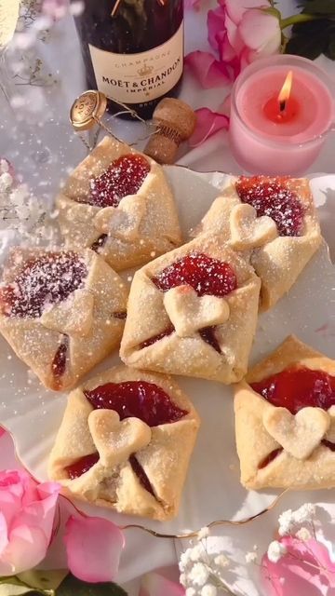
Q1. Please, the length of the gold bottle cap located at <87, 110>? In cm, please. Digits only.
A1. 3.1

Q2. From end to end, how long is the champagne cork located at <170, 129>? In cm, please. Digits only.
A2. 4.8

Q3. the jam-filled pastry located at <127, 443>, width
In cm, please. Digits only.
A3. 8.6

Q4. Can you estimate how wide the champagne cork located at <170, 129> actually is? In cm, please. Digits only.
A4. 2.8

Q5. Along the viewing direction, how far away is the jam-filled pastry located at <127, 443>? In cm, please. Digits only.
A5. 70.1

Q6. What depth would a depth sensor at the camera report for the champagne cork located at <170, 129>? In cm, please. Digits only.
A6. 81.7

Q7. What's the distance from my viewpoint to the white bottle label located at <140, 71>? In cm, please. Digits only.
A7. 78.9

